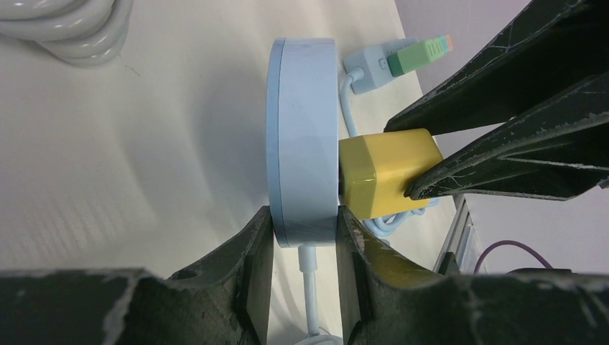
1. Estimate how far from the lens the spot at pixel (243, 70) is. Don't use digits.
Twenty-one centimetres
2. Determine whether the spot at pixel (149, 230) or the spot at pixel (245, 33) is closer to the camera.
The spot at pixel (149, 230)
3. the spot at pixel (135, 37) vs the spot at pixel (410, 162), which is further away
The spot at pixel (135, 37)
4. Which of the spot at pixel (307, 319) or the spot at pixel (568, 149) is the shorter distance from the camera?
The spot at pixel (568, 149)
